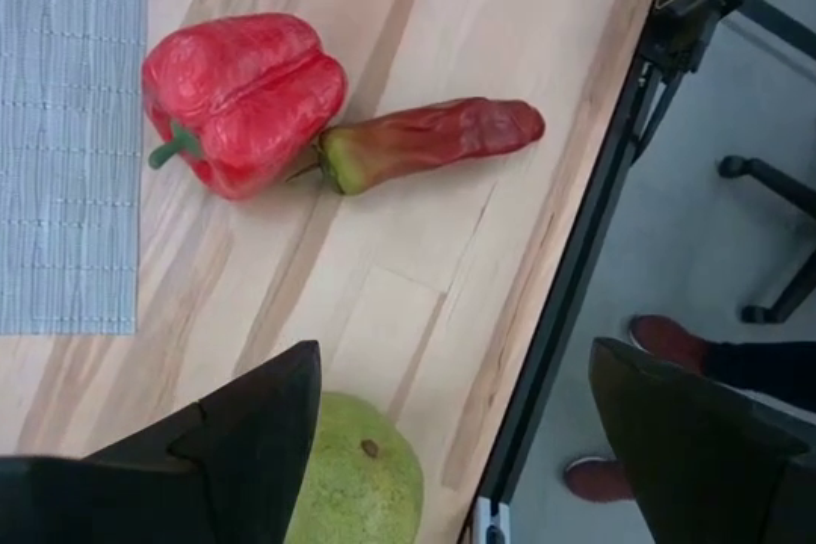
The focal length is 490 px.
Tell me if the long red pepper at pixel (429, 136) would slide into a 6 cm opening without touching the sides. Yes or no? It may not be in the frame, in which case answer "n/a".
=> yes
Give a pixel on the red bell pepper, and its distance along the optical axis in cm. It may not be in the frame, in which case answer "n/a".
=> (239, 98), 19.6 cm
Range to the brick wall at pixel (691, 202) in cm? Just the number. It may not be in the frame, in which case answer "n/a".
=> n/a
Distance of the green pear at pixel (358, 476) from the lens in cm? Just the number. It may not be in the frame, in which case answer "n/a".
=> 19.3
